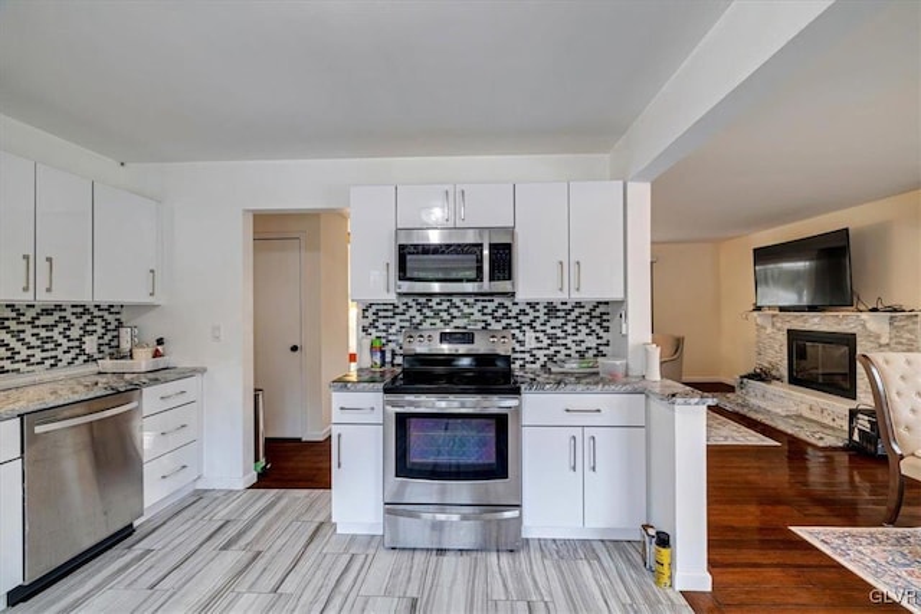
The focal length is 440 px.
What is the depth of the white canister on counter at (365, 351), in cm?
311.9
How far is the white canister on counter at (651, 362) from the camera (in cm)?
265.6
